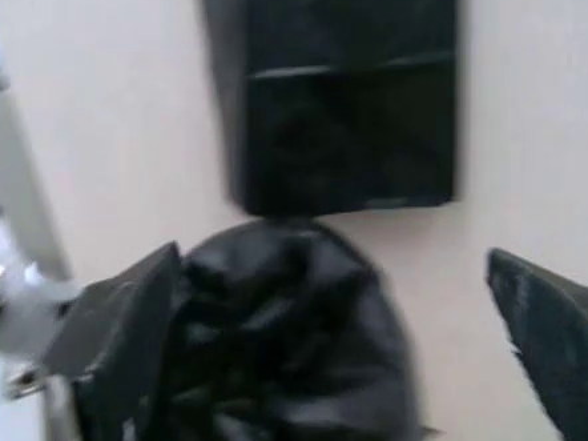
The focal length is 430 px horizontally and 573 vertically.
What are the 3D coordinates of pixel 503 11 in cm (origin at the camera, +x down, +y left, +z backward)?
(-12.9, -17.2, -36.8)

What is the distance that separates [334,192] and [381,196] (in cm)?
5.0

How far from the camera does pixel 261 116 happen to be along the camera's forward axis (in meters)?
0.455

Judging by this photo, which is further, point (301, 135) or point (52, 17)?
point (52, 17)

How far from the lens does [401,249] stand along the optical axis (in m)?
0.535

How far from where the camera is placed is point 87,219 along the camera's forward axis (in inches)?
26.70

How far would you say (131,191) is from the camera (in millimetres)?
617

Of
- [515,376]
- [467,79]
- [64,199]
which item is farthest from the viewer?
[64,199]

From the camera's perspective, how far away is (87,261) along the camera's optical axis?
0.713 m

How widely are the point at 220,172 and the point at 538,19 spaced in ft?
1.156

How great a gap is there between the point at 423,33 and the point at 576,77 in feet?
0.412

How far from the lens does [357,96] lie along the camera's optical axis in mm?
432

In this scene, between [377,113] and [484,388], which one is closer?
[377,113]

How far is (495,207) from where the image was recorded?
44.8cm

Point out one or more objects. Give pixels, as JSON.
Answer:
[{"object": "bag", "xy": [276, 391]}]

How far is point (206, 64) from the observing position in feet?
1.648

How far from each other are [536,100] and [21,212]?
1049 millimetres

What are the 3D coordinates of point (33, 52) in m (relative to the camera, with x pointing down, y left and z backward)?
(-0.177, 0.368, -0.607)
